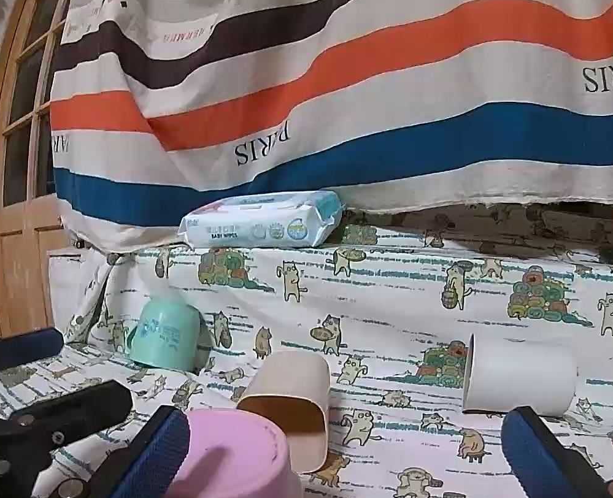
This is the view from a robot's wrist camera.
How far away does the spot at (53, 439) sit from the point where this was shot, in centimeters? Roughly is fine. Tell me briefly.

The spot at (53, 439) appears at a camera distance of 10 centimeters.

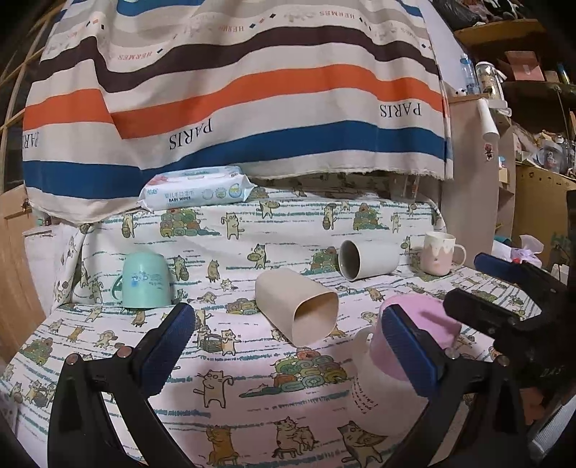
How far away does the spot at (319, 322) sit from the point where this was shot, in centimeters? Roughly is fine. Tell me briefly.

The spot at (319, 322) appears at a camera distance of 28 centimeters.

